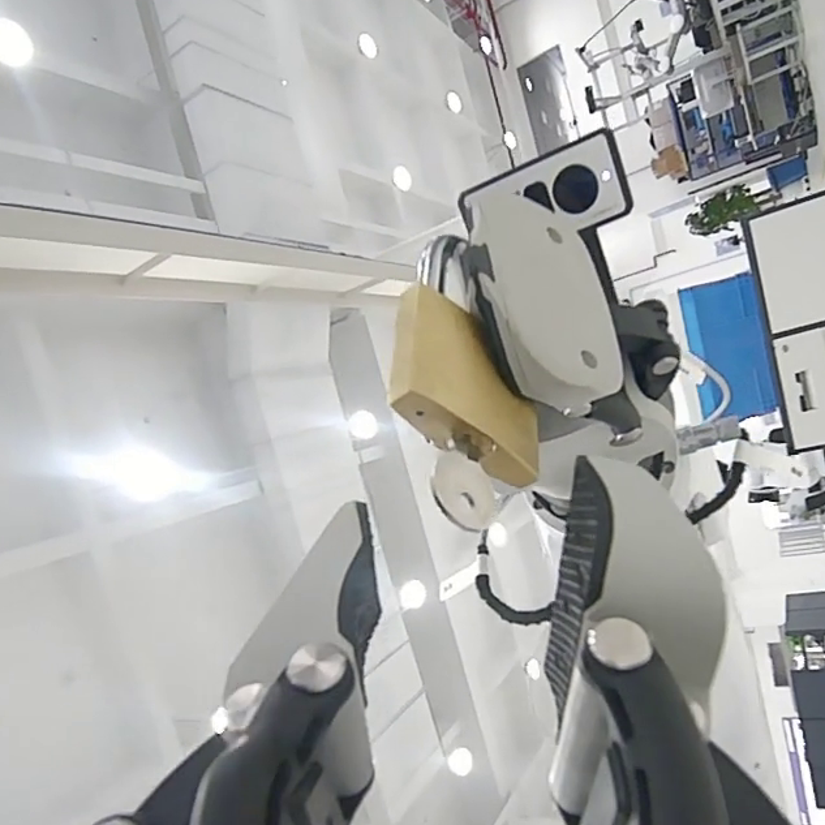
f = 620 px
- the padlock estimated length: 4.8 cm
- the padlock observed depth: 13.7 cm
